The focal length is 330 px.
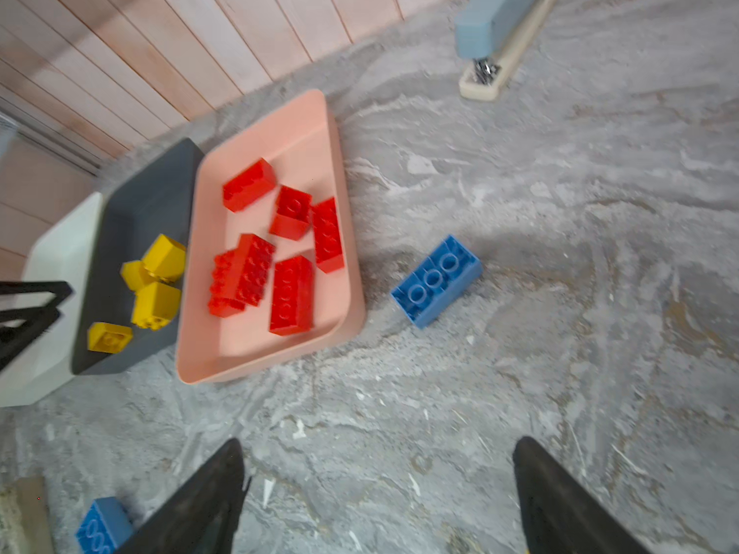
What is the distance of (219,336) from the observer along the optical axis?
0.352 meters

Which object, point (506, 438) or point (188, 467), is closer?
point (506, 438)

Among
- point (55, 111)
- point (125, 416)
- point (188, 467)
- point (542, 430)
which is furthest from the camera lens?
point (55, 111)

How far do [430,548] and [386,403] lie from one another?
3.33 inches

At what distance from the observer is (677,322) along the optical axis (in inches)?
7.41

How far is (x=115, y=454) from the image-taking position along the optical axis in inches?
14.46

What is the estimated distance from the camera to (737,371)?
0.560 ft

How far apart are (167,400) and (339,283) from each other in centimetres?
22.7

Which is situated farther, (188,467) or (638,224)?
(188,467)

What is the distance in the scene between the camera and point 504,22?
0.261 metres

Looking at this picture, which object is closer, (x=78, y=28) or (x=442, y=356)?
(x=442, y=356)

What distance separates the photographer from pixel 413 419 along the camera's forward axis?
9.36 inches

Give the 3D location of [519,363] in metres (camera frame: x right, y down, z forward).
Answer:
(0.100, 0.054, 0.219)

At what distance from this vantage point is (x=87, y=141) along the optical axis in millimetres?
686

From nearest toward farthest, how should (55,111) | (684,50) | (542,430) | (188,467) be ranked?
1. (542,430)
2. (684,50)
3. (188,467)
4. (55,111)

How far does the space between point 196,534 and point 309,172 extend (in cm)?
34.8

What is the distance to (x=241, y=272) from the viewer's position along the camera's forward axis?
0.322 metres

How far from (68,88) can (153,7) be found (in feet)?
0.866

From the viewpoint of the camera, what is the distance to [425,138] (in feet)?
1.053

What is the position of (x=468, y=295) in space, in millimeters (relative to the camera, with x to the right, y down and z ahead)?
(75, 13, 249)

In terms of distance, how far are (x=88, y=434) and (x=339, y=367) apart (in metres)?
0.343

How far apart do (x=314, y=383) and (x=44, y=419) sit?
1.416ft

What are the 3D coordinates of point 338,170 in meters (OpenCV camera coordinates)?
(-0.030, -0.099, 0.325)
